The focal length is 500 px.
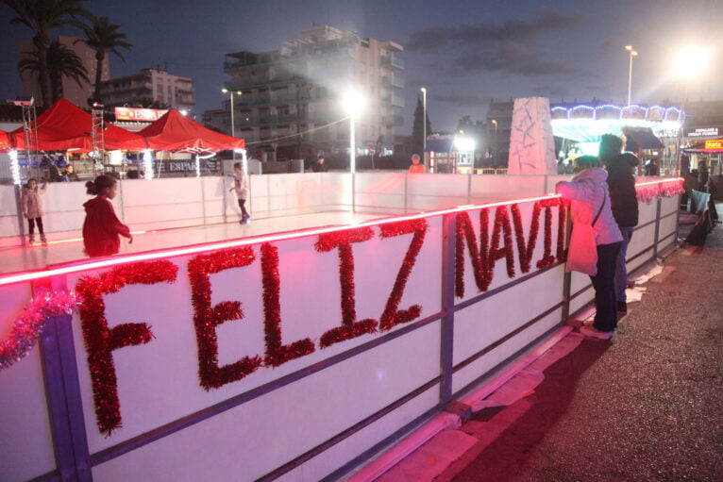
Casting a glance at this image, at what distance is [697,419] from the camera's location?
3.70m

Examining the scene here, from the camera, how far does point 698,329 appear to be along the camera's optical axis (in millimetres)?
5695

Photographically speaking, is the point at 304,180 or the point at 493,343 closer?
the point at 493,343

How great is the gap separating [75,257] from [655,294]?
11050 mm

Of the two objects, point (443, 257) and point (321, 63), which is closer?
point (443, 257)

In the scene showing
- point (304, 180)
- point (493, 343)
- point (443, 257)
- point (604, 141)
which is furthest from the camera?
point (304, 180)

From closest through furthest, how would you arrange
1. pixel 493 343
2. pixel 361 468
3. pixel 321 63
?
pixel 361 468 < pixel 493 343 < pixel 321 63

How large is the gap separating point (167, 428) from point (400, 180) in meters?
16.6

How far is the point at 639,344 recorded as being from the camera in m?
5.25

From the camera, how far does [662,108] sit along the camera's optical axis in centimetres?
2134

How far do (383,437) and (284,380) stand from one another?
1.05 m

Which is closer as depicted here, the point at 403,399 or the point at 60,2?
the point at 403,399

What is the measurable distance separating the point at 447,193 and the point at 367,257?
14305mm

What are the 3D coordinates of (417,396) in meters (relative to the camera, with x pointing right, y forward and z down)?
(0.40, 3.50, 1.10)

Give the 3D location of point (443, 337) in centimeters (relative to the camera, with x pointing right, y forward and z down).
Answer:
(61, 369, 71)

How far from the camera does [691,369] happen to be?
15.1 feet

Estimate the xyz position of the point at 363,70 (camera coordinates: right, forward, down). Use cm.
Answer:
(27, 5644, -1939)

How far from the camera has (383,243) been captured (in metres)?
3.14

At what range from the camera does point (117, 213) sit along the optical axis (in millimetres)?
14086

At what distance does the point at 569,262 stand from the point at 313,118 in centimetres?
5312

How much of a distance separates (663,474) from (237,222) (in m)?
15.6

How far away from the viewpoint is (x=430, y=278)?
3551mm

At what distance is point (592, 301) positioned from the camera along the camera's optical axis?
6.66 metres
